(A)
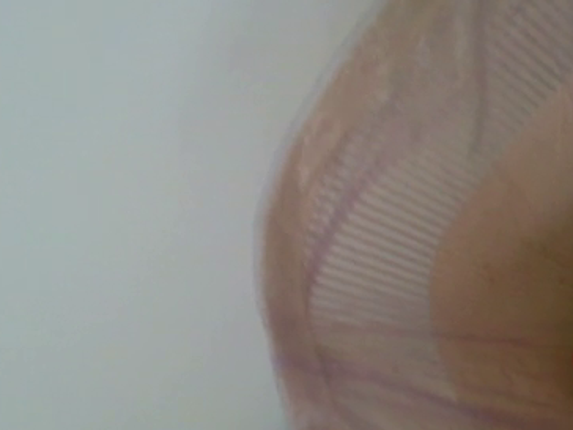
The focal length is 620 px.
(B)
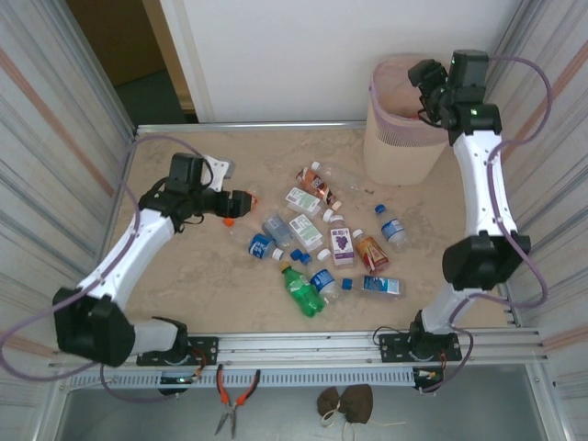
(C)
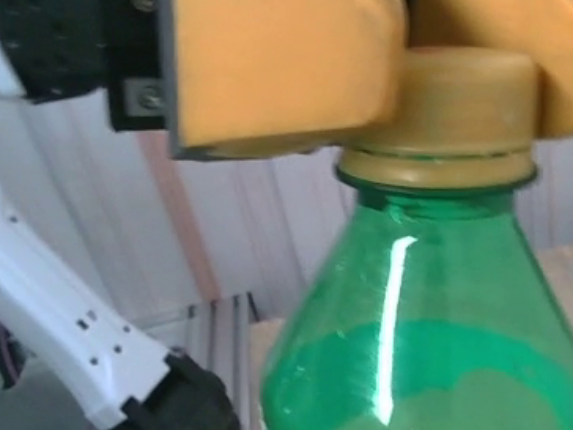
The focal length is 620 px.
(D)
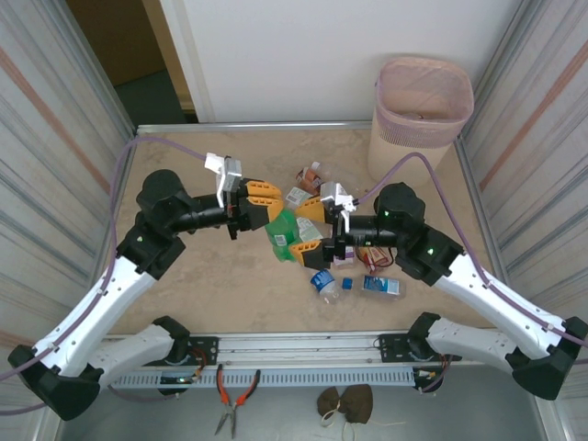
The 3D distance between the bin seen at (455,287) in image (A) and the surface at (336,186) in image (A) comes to 10.4 centimeters.
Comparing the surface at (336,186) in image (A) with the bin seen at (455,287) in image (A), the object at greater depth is the bin seen at (455,287) in image (A).
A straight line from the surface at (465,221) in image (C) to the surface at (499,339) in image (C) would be 2.0 centimeters long.
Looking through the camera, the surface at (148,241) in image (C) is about 76.5 centimeters away.
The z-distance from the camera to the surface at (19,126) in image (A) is 39.6 centimeters.
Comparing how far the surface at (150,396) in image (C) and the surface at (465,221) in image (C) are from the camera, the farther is the surface at (150,396) in image (C).
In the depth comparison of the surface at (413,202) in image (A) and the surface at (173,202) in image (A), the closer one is the surface at (413,202) in image (A).
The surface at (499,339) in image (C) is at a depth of 9.4 centimeters.
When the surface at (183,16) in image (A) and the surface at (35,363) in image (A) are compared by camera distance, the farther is the surface at (35,363) in image (A).
